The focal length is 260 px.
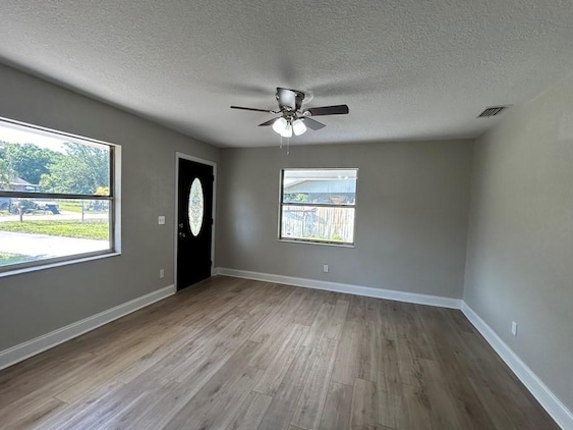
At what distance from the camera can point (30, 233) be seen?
2.39 meters

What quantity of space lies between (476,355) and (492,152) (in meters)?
2.35

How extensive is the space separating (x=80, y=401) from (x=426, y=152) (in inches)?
193

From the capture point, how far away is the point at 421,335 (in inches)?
123

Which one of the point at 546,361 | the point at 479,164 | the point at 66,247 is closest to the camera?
the point at 546,361

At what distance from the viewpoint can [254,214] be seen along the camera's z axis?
5.05 meters

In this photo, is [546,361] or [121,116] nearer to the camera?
[546,361]

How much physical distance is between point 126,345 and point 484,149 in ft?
15.9

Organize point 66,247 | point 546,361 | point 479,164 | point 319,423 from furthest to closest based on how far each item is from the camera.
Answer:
point 479,164 > point 66,247 > point 546,361 > point 319,423

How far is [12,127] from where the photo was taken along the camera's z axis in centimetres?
221

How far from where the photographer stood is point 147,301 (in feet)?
11.7

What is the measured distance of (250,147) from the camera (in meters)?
4.99

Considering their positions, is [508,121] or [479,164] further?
[479,164]

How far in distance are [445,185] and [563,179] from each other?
6.75 ft

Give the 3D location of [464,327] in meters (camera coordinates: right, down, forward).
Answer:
(2.27, 1.44, 3.41)

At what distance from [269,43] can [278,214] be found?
3.41 meters

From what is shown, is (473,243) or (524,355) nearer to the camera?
(524,355)

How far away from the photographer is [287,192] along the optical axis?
194 inches

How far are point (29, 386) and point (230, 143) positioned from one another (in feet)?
12.8

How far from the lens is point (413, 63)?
6.30 ft

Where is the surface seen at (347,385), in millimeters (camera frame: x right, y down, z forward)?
(505, 1432, 2193)

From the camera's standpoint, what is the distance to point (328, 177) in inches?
184

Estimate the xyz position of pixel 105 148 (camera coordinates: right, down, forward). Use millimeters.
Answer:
(-2175, -797, 3043)
